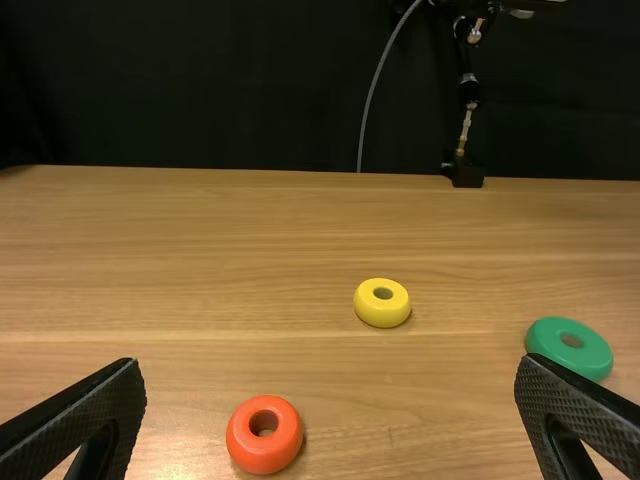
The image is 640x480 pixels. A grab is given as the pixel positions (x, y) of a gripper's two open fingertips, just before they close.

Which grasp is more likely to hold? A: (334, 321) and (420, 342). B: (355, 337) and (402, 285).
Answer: B

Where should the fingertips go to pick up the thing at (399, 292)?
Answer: [[340, 301], [421, 317]]

